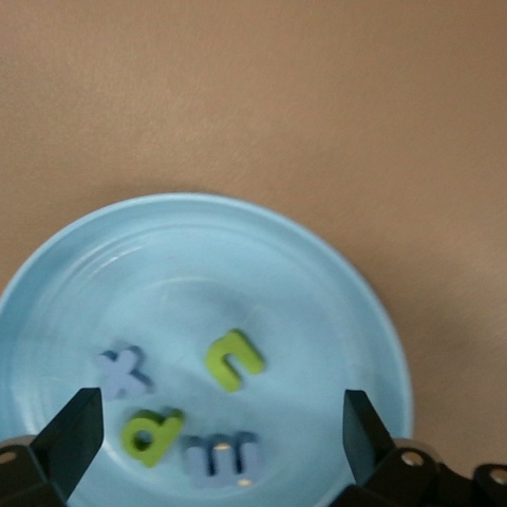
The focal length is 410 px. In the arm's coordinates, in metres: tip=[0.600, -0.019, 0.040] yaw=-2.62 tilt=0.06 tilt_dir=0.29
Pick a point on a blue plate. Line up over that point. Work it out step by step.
Blue plate: at (158, 274)
Spot straight below the gripper: (231, 382)
Gap right in the image ≈ -0.035 m
Gap up in the image ≈ 0.052 m
Image right, in the arm's axes = (cos(yaw), sin(yaw)) = (cos(-2.62), sin(-2.62)) = (-0.867, -0.498)
Image up, in the arm's axes = (-sin(yaw), cos(yaw)) = (0.498, -0.867)
Move = gap right × image right + gap up × image up = -0.035 × (-0.867, -0.498) + 0.052 × (0.498, -0.867) = (0.056, -0.028) m
Goal = tip + move = (0.600, -0.019) + (0.056, -0.028) = (0.656, -0.047) m
Length of the move = √(0.056² + (-0.028)²) = 0.063 m
Lined up before the move (within 0.02 m)? 0.063 ≥ 0.02, so no
